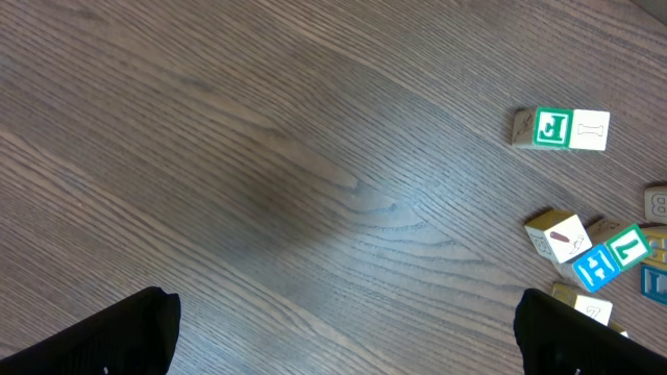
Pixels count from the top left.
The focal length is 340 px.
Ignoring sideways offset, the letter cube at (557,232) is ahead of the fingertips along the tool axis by 15.7 cm.
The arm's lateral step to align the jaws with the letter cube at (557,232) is 17.9 cm to the right.
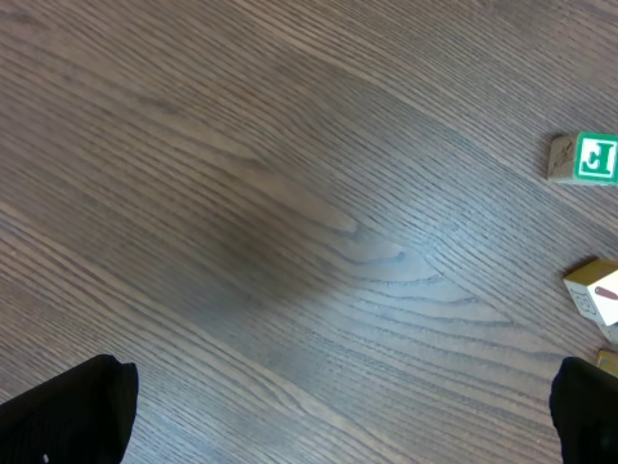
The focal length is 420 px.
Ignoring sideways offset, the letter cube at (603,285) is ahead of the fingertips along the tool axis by 15.7 cm.
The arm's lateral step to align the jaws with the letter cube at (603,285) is 17.9 cm to the right.
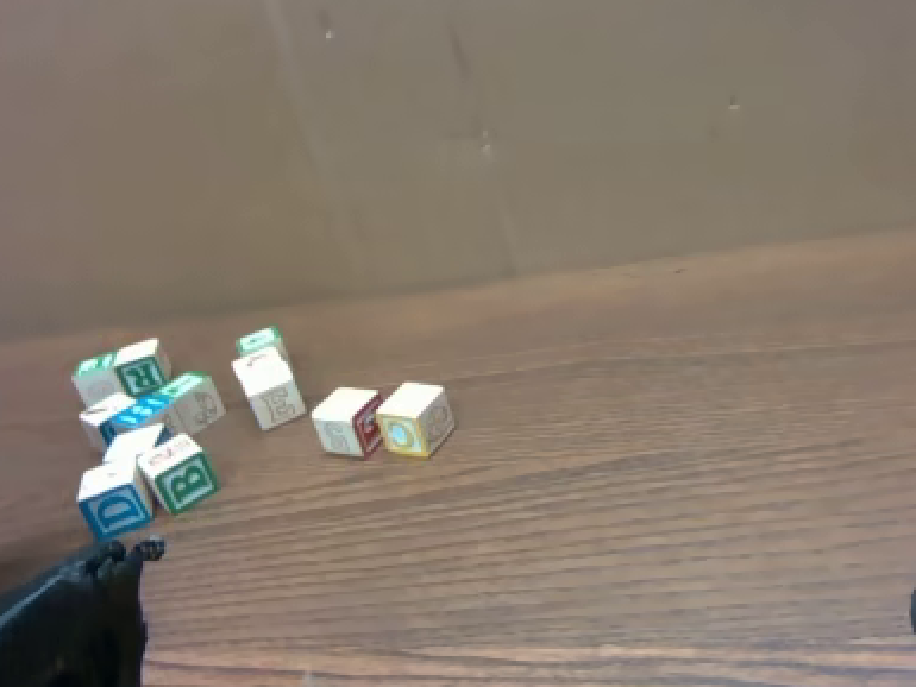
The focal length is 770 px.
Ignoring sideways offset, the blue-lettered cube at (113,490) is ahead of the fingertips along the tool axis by 27.2 cm.
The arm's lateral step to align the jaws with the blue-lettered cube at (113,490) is 24.5 cm to the left.
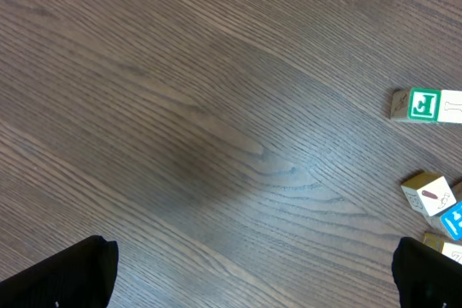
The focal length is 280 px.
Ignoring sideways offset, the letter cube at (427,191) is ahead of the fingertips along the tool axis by 15.6 cm.
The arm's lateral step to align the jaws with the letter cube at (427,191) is 17.9 cm to the right.
